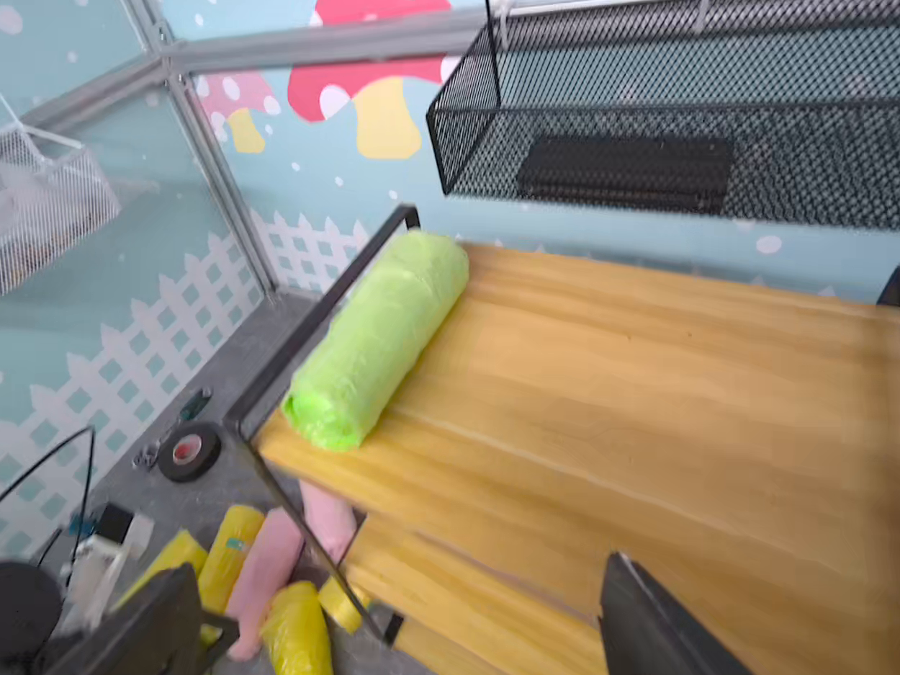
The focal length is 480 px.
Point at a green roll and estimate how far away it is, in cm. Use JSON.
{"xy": [348, 379], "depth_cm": 24.0}
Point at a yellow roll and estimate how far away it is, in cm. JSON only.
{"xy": [295, 625], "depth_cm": 49.5}
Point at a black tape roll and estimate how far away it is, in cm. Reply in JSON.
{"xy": [189, 451], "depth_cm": 72.0}
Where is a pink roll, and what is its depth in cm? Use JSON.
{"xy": [276, 550], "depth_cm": 56.1}
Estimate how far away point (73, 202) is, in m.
0.539
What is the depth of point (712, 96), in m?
0.428
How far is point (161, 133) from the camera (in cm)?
77.1
